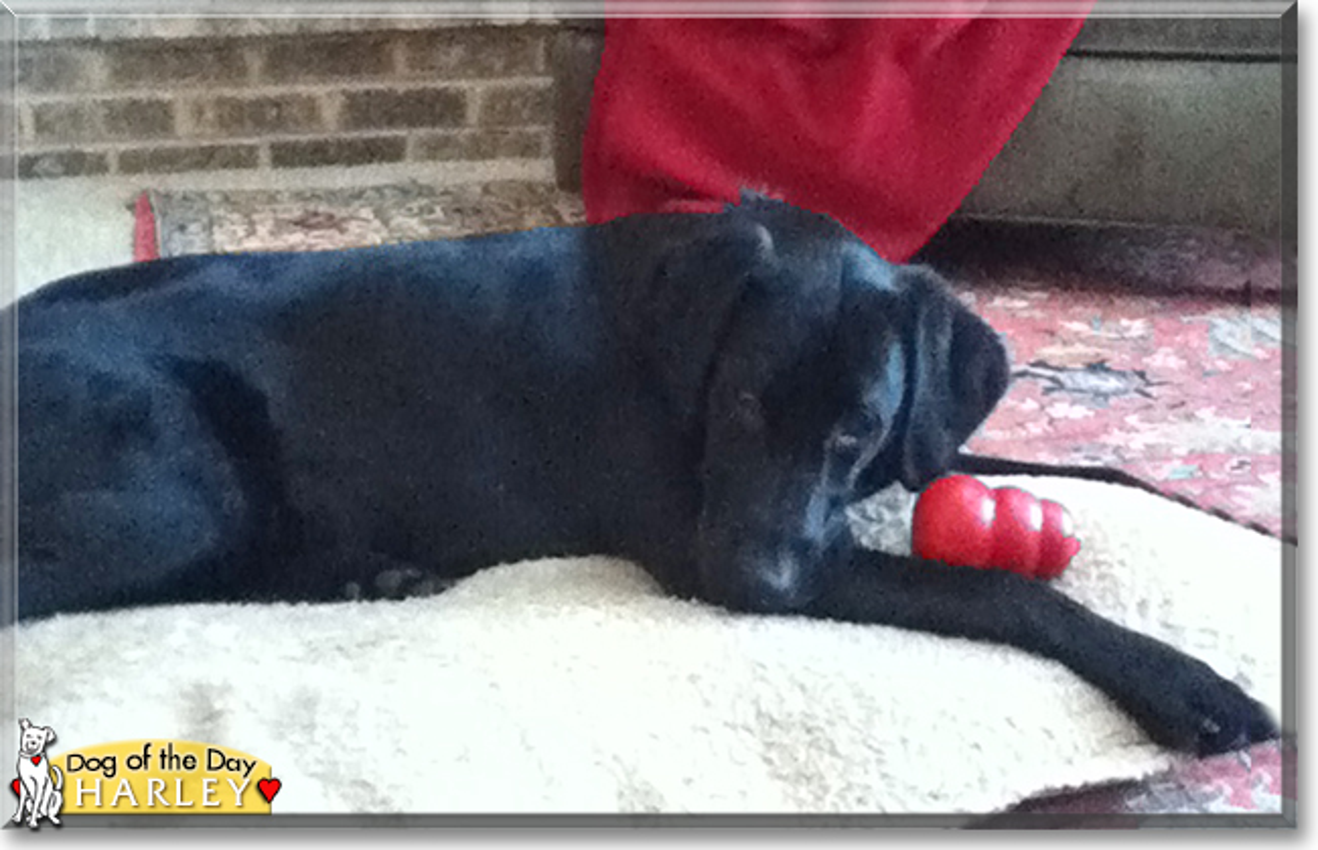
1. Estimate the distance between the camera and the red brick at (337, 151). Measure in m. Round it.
2.9 m
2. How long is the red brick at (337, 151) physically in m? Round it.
0.2 m
